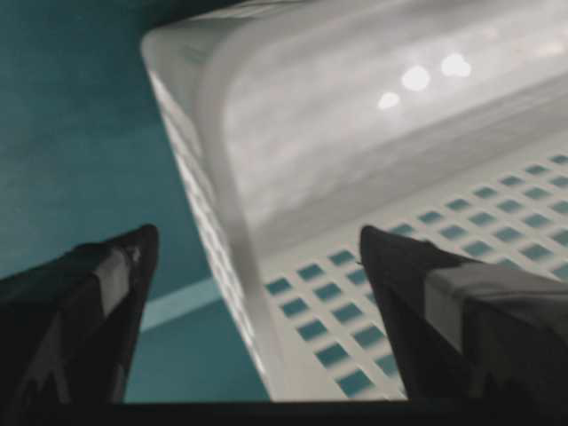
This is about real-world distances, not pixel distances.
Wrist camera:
* **dist point [477, 232] to point [241, 118]:** 11.2 cm
* **dist point [299, 233] to point [412, 207]:** 5.5 cm
* **dist point [192, 288] to point [369, 81]:** 12.4 cm
* **estimated depth of point [235, 130]:** 23.7 cm
* **distance camera to point [192, 288]:** 26.0 cm
* **viewer distance to point [241, 118]:** 23.7 cm
* **camera range to point [369, 81]:** 25.1 cm
